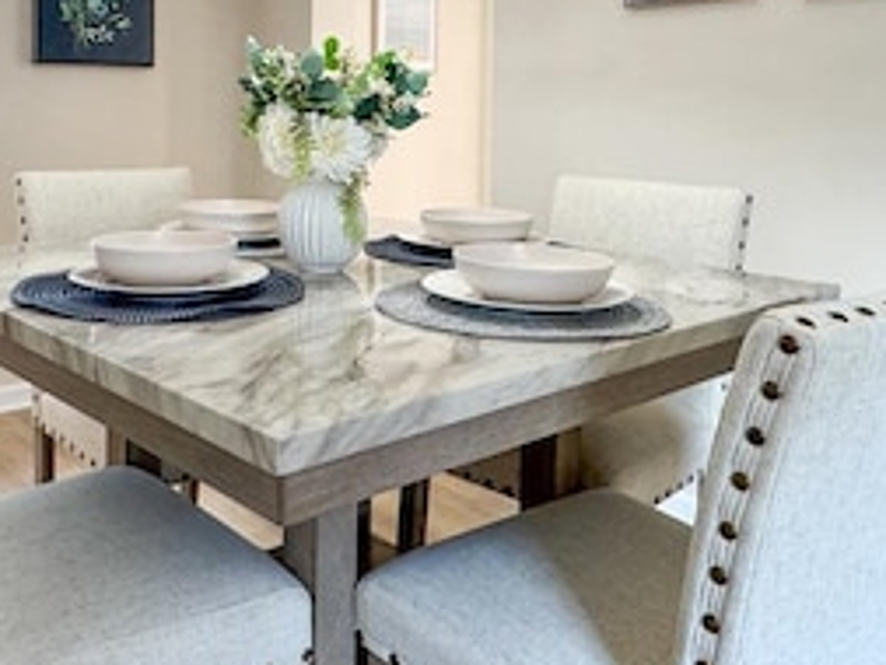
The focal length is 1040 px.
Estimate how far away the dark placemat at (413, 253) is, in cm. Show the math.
Edges: (367, 242), (451, 263)
True size ≈ 17.2 cm
Apparent size = √((451 - 367)² + (263 - 242)²) = 87 px
Distance from the camera = focal length × true size / apparent size = 1040 × 17.2 / 87 = 205.6 cm
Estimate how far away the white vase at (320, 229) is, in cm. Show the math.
Edges: (318, 180), (318, 278)
True size ≈ 17.0 cm
Apparent size = 278 - 180 = 98 px
Distance from the camera = focal length × true size / apparent size = 1040 × 17.0 / 98 = 180.4 cm
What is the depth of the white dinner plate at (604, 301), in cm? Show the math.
Edges: (419, 288), (632, 301)
True size ≈ 31.0 cm
Apparent size = √((632 - 419)² + (301 - 288)²) = 213 px
Distance from the camera = focal length × true size / apparent size = 1040 × 31.0 / 213 = 151.4 cm
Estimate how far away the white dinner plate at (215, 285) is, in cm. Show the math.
Edges: (67, 280), (269, 274)
True size ≈ 30.3 cm
Apparent size = √((269 - 67)² + (280 - 274)²) = 202 px
Distance from the camera = focal length × true size / apparent size = 1040 × 30.3 / 202 = 156.0 cm
